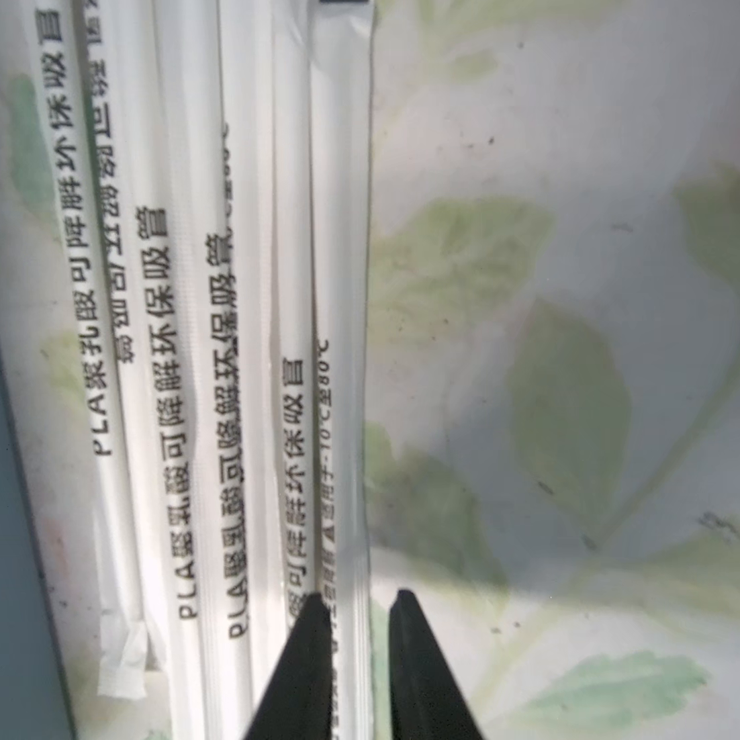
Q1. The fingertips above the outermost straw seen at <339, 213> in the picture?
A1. No.

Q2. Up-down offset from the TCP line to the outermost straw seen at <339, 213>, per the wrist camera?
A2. Approximately 6.8 cm up.

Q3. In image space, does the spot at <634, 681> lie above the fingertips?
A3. No.

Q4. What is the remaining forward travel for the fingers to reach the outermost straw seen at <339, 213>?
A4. Around 3.7 cm forward.

